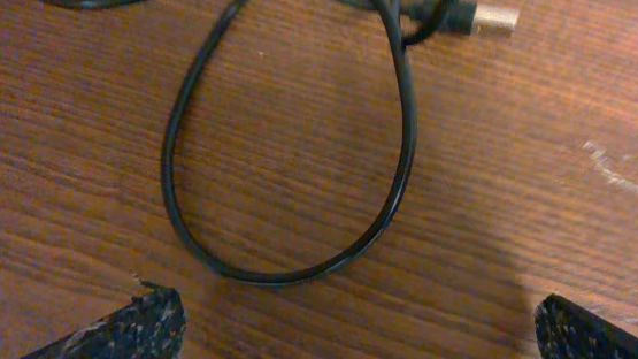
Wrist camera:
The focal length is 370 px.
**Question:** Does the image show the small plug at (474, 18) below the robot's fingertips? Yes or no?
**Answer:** No.

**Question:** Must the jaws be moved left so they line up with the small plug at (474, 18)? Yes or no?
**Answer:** No.

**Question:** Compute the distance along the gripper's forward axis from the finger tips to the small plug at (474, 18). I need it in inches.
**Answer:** About 2.5 inches.

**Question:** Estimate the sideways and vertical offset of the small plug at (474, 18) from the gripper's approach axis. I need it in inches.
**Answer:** 1.4 inches right and 2.6 inches up.

